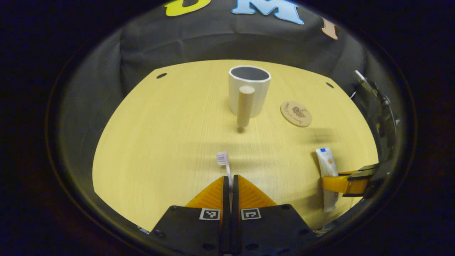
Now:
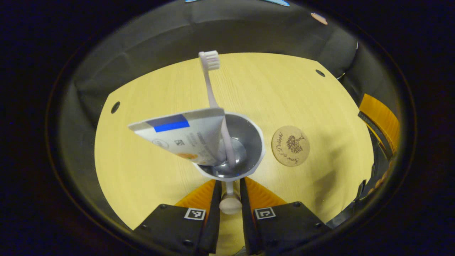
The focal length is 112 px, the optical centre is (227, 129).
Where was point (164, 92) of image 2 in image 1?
[208, 72]
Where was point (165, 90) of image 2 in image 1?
[209, 71]
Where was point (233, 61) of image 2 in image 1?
[260, 65]
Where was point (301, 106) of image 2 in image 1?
[306, 95]
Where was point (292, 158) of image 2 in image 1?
[296, 119]
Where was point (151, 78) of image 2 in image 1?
[197, 64]
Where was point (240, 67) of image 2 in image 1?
[265, 69]
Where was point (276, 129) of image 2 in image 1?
[284, 100]
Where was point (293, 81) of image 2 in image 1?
[302, 82]
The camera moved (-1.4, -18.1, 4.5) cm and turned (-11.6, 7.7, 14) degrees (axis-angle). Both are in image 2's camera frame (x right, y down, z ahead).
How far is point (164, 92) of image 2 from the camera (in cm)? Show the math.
In image 1: (208, 72)
Lens distortion: too large to triangulate
Depth ≈ 27.7 cm
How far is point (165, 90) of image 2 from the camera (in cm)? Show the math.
In image 1: (209, 71)
Lens distortion: too large to triangulate
Depth ≈ 28.1 cm
